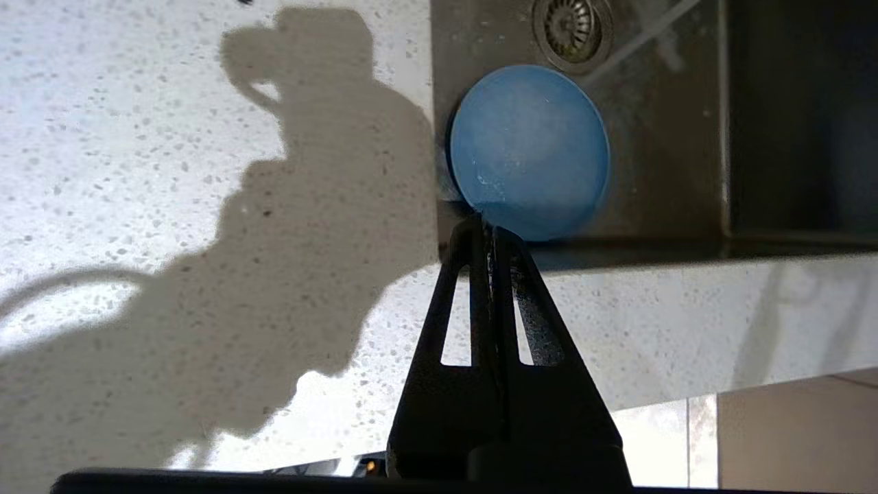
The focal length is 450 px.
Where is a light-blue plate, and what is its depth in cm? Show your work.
Location: (530, 151)
Endpoints: (454, 112), (606, 188)
Size in pixels = sqrt((606 - 454)^2 + (188 - 112)^2) = 170 px
Real size ≈ 20.2 cm
Depth = focal length * real size / size in pixels = 450 * 20.2 / 170 = 53.5 cm
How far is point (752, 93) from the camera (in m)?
0.576
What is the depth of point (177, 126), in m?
0.225
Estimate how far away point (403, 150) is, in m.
0.263
